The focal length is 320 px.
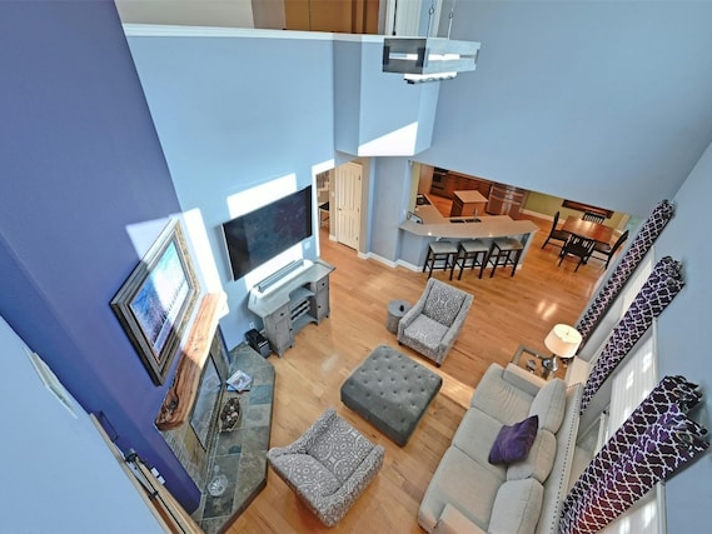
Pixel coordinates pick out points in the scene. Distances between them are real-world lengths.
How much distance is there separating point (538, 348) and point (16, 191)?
5.81m

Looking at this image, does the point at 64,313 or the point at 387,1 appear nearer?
the point at 64,313

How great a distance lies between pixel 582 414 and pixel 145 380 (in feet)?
13.1

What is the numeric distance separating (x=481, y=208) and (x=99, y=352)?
8.25m

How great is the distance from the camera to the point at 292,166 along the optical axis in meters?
4.08

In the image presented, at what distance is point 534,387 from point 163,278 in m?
4.06

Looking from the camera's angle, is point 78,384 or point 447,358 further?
point 447,358

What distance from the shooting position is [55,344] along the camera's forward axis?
1.51 m

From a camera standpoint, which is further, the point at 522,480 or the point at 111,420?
the point at 522,480

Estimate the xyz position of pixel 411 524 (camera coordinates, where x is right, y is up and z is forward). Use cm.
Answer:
(53, -246, 303)

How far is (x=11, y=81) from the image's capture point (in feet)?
4.34

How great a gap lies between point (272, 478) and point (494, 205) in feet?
27.6

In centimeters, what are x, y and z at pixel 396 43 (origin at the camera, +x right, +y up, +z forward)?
(20, 114, 161)

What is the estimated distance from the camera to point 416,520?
3.06 m

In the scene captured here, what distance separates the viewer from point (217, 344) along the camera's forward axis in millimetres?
3751

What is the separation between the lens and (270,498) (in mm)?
3164

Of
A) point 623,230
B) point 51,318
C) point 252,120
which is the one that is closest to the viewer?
point 51,318

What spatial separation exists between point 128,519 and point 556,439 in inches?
131

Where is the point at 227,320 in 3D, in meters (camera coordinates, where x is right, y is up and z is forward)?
(-1.68, -0.70, 4.16)

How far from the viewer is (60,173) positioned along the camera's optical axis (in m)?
1.55

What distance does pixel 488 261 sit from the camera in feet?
21.1

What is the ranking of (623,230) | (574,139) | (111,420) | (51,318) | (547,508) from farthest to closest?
(623,230) > (574,139) > (547,508) > (111,420) > (51,318)

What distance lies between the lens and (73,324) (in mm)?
1551
